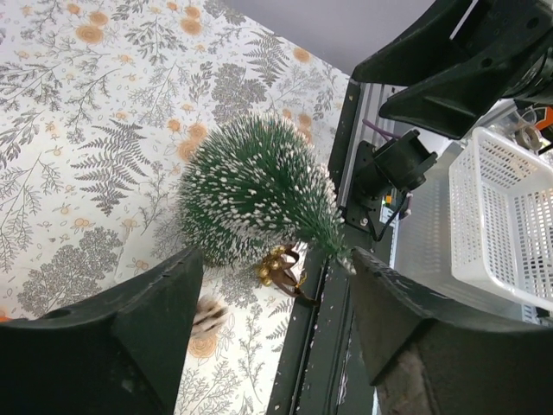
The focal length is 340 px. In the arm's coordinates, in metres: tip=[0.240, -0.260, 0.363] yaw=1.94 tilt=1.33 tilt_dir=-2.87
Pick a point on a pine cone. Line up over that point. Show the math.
Pine cone: pixel (210, 317)
Where the gripper would land: (179, 332)
Gap right in the picture ≈ 0.039 m
Gap up in the picture ≈ 0.020 m
Picture right, in the arm's axes = (cos(yaw), sin(yaw)) = (cos(1.94), sin(1.94)) = (-0.361, 0.933)
Picture up, in the arm's axes = (-sin(yaw), cos(yaw)) = (-0.933, -0.361)
Move = gap right × picture right + gap up × picture up = 0.039 × (-0.361, 0.933) + 0.020 × (-0.933, -0.361) = (-0.033, 0.029) m
New position = tip + move = (0.240, -0.260) + (-0.033, 0.029) = (0.207, -0.231) m
Length of the move = √((-0.033)² + 0.029²) = 0.044 m
Lined up before moving (within 0.02 m)? 0.044 ≥ 0.02, so no
